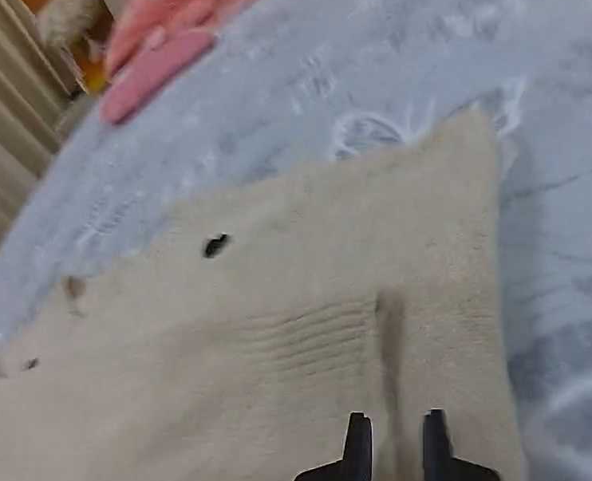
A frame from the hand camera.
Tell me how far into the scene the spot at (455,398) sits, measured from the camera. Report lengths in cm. 15.7 centimetres
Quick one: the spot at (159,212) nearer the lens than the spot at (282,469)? no
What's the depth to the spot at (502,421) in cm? 14.2 centimetres
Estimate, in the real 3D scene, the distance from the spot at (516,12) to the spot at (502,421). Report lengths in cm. 35.1 centimetres
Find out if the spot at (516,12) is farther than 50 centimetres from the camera no
